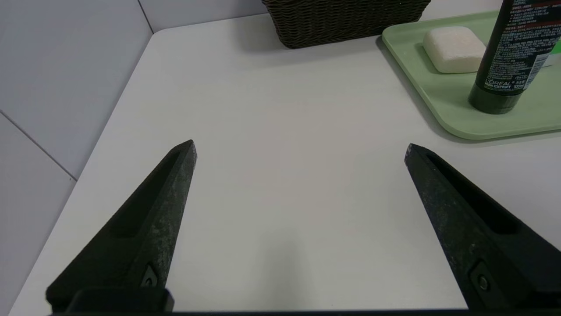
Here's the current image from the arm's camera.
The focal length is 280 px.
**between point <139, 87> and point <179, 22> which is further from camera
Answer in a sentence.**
My answer is point <179, 22>.

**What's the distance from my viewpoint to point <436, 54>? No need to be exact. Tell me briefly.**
38 cm from the camera.

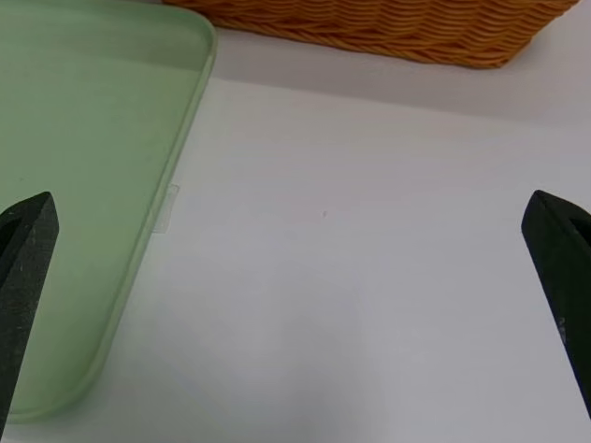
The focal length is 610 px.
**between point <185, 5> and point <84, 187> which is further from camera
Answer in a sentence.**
My answer is point <185, 5>.

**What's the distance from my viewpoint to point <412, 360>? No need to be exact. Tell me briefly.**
27 cm from the camera.

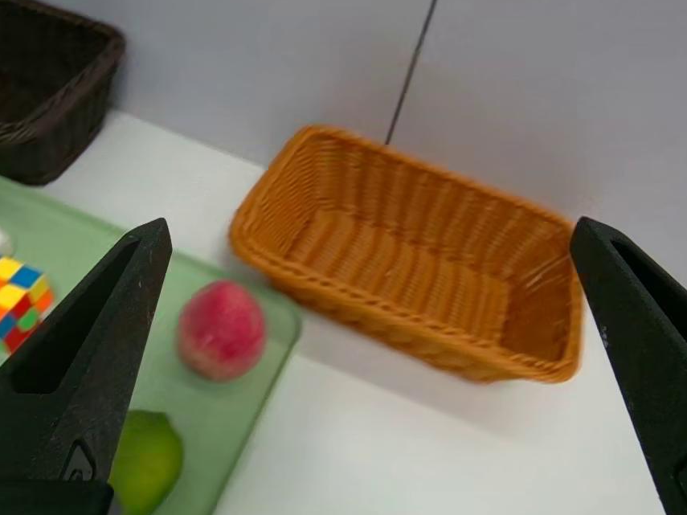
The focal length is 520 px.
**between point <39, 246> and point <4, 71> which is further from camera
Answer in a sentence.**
My answer is point <4, 71>.

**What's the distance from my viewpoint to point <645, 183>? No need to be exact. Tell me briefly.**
46 cm from the camera.

